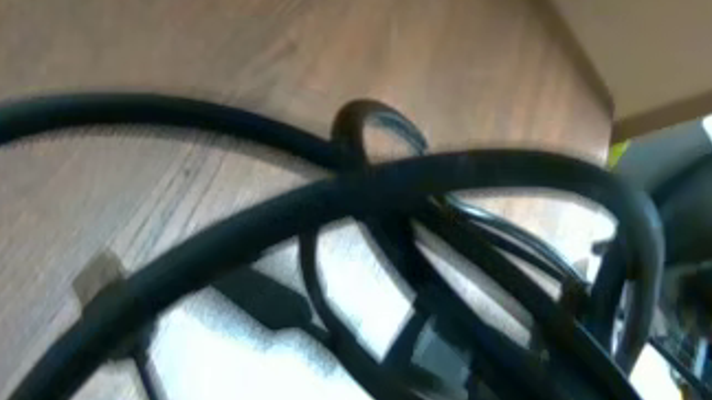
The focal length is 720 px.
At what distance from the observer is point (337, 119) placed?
1.592 feet

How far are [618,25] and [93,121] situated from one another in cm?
62.4

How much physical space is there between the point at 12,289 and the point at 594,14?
0.686 metres

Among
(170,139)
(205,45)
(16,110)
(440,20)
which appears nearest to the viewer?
(16,110)

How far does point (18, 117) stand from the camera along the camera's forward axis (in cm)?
32.8

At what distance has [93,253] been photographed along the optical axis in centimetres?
33.6

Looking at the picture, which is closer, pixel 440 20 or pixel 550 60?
pixel 440 20

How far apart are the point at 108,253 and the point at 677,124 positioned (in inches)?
28.30

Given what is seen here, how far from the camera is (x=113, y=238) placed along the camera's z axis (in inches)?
13.62

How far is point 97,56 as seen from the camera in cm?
37.0

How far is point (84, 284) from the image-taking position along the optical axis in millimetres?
328

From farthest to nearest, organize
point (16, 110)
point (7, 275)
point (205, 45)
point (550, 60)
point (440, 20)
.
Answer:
point (550, 60)
point (440, 20)
point (205, 45)
point (16, 110)
point (7, 275)

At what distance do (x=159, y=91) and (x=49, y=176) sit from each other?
85mm

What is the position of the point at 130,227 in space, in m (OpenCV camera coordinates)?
(-0.114, 0.014, 0.355)

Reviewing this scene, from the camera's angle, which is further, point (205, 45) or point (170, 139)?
point (205, 45)

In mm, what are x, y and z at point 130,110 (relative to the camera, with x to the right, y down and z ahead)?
(-118, -46, 375)

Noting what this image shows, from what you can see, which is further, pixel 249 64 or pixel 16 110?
pixel 249 64

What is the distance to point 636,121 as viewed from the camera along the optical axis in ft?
2.852

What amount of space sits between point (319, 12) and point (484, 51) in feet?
0.700

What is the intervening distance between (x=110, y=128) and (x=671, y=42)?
644mm

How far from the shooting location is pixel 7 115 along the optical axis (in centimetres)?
32.5

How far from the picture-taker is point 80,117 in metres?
0.352

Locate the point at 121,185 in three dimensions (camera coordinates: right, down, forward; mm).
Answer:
(-118, -7, 358)
